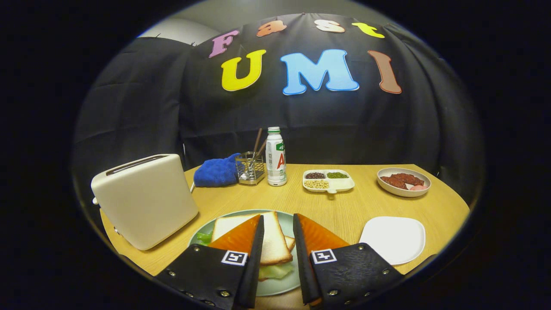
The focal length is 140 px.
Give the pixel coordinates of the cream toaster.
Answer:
[147,200]

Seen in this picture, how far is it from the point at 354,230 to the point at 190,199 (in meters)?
0.33

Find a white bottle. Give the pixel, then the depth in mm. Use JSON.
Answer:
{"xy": [275, 157], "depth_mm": 431}

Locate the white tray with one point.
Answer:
(392, 239)

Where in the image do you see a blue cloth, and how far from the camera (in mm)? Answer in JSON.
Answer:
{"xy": [216, 172], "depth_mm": 451}

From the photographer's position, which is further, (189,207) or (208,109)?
(208,109)

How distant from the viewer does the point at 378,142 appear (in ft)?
1.79

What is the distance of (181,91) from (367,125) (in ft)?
4.33

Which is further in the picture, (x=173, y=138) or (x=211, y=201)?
(x=173, y=138)

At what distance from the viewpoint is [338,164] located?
0.64 m

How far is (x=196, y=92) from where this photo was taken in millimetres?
764

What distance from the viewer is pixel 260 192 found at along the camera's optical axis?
41.3cm

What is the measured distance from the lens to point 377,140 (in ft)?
1.78

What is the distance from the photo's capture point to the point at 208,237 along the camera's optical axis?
0.575ft

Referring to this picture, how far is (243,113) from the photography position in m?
0.71

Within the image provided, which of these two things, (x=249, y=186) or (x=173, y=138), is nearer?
(x=249, y=186)

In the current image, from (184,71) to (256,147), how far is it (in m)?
1.14

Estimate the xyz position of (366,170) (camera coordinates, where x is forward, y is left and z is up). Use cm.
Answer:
(52.7, -37.5, -4.9)

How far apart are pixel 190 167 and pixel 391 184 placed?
4.069 ft

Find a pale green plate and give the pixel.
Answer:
(284, 284)

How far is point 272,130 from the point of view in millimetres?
424

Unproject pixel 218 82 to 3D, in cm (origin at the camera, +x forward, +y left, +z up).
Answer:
(70.2, 38.9, 57.2)
